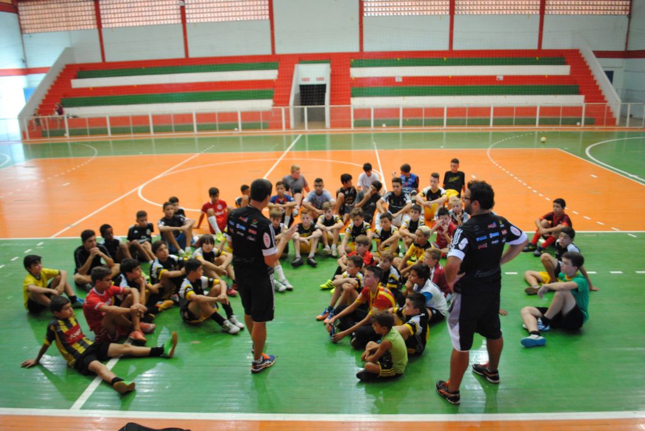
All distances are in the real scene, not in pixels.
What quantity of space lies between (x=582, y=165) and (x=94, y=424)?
18833mm

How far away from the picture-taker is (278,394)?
570 centimetres

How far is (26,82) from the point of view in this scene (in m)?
39.0

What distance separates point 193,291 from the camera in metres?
7.30

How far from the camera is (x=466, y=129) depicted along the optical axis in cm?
3077

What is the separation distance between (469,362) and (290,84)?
31627 mm

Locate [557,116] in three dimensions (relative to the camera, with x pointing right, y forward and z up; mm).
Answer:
(14686, 31016, 6229)

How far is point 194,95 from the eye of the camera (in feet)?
114

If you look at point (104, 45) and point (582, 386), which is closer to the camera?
point (582, 386)

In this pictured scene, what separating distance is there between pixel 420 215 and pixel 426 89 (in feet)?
86.2

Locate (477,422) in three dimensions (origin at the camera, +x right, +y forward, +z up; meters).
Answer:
(1.60, 5.11, -2.14)

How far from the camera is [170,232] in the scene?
9.91m

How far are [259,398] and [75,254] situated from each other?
502cm

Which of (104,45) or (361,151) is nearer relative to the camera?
(361,151)

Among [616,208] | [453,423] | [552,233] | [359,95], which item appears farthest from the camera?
[359,95]

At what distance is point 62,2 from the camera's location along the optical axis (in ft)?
124

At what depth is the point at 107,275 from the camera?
21.5 ft

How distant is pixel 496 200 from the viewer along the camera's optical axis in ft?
45.7

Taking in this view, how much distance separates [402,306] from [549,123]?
28.6 metres

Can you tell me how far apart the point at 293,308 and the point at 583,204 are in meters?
9.52

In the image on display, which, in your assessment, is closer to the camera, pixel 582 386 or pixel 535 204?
pixel 582 386

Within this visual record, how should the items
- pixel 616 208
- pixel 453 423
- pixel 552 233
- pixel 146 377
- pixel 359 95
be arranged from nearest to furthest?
pixel 453 423 < pixel 146 377 < pixel 552 233 < pixel 616 208 < pixel 359 95

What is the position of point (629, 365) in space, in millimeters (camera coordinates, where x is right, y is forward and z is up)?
(3757, 6062, -1842)
